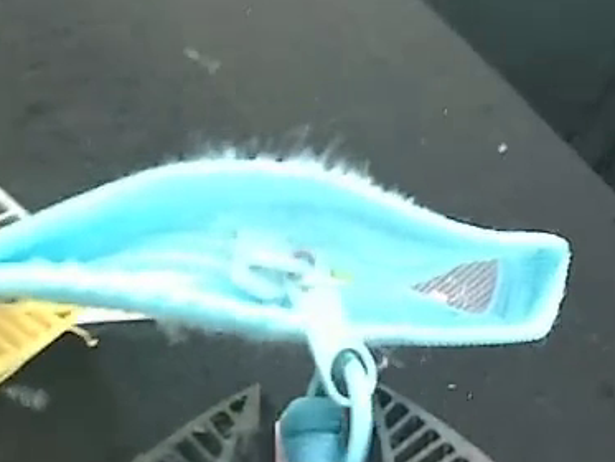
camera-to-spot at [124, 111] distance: 36.0 centimeters
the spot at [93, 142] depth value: 34.2 centimeters
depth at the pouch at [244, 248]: 13.9 centimeters
